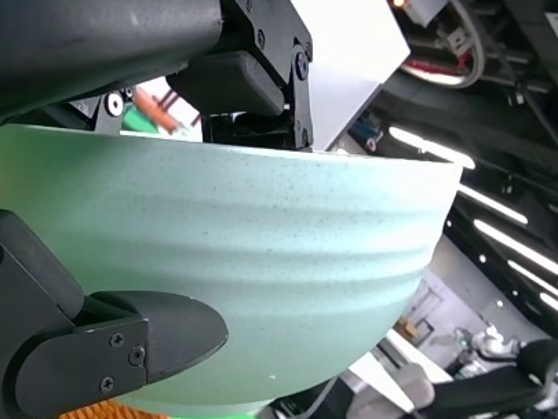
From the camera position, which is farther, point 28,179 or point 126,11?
point 28,179

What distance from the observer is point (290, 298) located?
0.160 meters

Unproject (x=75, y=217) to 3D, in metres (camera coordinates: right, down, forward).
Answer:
(-0.055, 0.002, 0.141)

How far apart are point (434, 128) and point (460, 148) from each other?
1.236ft

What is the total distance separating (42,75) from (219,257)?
81 mm

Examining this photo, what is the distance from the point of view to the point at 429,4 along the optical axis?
485.2cm

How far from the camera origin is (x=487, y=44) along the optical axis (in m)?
5.036

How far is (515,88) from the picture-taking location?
5151 mm

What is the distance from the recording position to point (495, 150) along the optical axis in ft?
20.061

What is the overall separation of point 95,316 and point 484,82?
625.5 cm

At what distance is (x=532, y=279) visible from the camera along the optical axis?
21.500 ft

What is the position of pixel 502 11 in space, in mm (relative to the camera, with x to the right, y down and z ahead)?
(1917, -1707, 4738)

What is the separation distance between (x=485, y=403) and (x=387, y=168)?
1818mm

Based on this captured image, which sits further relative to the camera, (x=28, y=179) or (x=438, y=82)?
(x=438, y=82)

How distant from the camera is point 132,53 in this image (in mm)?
89

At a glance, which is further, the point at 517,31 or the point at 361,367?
the point at 517,31

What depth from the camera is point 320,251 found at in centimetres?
16.2

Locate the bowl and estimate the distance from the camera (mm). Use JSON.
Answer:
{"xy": [252, 262], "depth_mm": 154}
